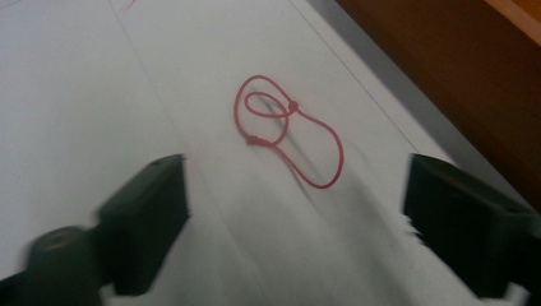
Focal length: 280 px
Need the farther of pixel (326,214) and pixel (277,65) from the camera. pixel (277,65)
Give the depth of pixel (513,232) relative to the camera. 0.058m
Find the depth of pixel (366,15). 0.146m
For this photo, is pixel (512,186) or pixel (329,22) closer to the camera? pixel (512,186)
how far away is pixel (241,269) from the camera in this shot 0.115m
